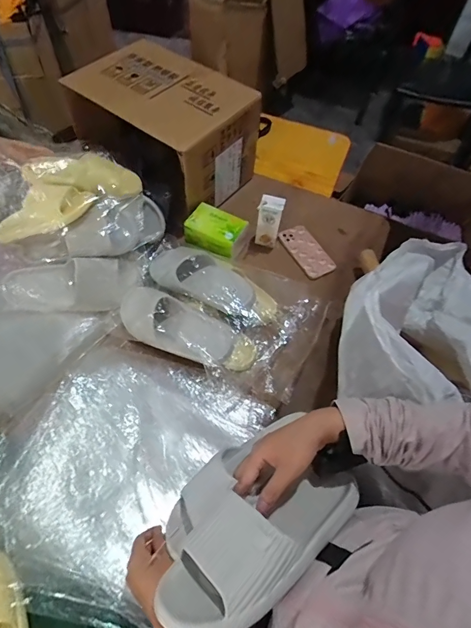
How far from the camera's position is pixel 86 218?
0.734 m

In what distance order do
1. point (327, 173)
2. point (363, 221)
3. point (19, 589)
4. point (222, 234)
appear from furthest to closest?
point (327, 173), point (363, 221), point (222, 234), point (19, 589)

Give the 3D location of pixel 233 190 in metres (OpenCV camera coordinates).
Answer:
(-0.006, -0.325, 0.966)

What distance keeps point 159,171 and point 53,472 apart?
65.8 centimetres

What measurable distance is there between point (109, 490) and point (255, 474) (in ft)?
1.021

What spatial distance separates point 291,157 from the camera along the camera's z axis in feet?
3.639

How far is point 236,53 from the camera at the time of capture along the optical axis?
1.553 metres

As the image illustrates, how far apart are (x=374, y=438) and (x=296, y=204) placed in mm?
779

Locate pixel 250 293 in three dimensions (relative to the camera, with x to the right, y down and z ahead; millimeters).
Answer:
(30, -41, 742)

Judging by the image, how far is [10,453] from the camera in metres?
0.624

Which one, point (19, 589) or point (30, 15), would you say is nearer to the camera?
point (19, 589)

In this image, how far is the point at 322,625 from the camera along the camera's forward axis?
0.292m

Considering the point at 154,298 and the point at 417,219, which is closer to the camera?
the point at 154,298

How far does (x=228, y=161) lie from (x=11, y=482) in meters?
0.779

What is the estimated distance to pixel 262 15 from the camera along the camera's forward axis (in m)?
1.413

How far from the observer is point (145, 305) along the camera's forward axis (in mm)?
743

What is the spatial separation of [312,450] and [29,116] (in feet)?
5.543

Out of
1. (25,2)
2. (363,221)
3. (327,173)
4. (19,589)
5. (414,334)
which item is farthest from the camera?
(25,2)

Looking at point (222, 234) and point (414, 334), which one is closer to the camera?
point (414, 334)

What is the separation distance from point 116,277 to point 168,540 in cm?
50.2

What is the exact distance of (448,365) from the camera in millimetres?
747

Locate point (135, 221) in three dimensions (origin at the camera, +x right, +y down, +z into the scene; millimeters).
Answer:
(-209, -192, 761)

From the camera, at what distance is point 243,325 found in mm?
701
